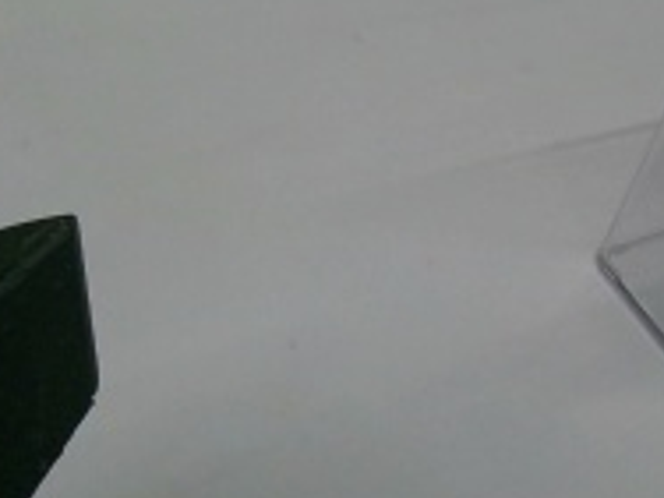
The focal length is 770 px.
Operator: Give the depth of the spot at x=340, y=344 relative to the camera.
(1) 19.6 centimetres
(2) 42.4 centimetres
Robot: 1
Operator: Distance of the spot at x=598, y=390 from the lens?
(1) 8.9 centimetres
(2) 13.1 centimetres
(3) 19.2 centimetres
(4) 28.2 centimetres
Robot: 3
Operator: Could you estimate how far the spot at x=478, y=351 is from the camera?
(1) 43.1 centimetres
(2) 19.7 centimetres
Robot: 2
Operator: Checking: how far is the spot at x=598, y=446 from my camera right now?
(1) 18.1 centimetres
(2) 3.9 centimetres
(3) 10.8 centimetres
(4) 6.5 centimetres
Robot: 1
